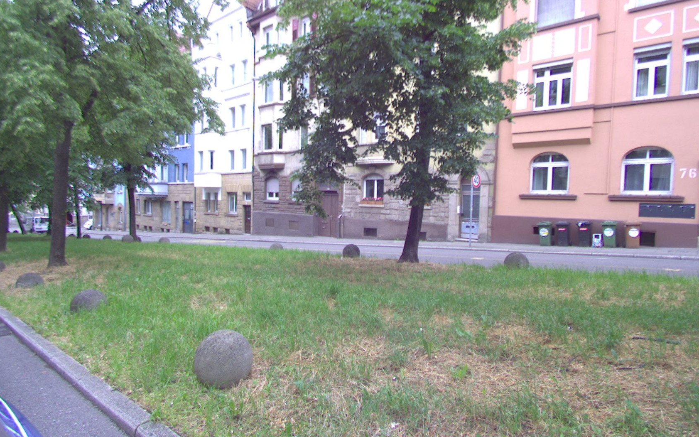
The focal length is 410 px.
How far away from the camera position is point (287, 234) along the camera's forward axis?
90.2 feet

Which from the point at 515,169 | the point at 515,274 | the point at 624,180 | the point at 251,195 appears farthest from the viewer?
the point at 251,195

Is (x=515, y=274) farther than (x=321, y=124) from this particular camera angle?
No

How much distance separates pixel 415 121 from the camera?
29.5 feet

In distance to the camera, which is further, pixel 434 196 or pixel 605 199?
pixel 605 199

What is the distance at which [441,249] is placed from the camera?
1709 centimetres

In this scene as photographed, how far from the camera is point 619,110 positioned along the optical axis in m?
15.0

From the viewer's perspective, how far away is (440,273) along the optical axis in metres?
7.57

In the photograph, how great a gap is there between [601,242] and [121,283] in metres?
15.1

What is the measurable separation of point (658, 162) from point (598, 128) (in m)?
2.23

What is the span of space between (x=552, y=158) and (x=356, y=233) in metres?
10.7

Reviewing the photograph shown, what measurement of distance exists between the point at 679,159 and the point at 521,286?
462 inches

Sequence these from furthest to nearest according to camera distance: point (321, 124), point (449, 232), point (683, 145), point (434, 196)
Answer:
point (449, 232)
point (683, 145)
point (321, 124)
point (434, 196)

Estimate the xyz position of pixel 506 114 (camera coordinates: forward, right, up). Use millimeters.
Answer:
(7991, 3021, 1943)

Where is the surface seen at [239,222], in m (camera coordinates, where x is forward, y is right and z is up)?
(31.25, -8.34, -0.33)

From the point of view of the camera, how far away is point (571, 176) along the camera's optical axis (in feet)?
52.8

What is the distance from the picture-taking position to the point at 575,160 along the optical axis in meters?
16.0

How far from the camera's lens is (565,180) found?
55.0ft

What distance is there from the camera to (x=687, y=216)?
13821mm

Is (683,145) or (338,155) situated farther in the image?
(683,145)

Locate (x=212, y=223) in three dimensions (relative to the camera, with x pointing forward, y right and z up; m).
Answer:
(33.80, -11.19, -0.40)

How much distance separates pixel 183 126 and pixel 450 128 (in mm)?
8223

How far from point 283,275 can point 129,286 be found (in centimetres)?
274
